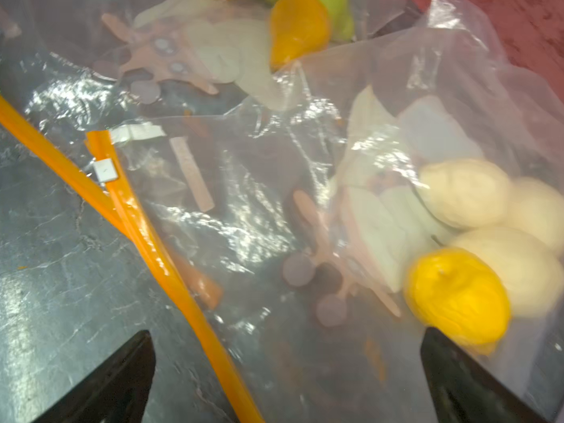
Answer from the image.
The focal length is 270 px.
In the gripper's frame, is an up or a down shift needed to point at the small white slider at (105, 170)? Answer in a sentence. For pointing at the small white slider at (105, 170), the required vertical shift in the end effector's frame is up.
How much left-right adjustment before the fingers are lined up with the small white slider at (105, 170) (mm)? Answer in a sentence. Compared with the fingertips, the small white slider at (105, 170) sits off to the side by 116 mm left.
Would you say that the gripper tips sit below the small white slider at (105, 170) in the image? Yes.
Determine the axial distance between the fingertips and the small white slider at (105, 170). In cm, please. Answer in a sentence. Along where the gripper points, the separation between its tips and the small white slider at (105, 170) is 9.6 cm.
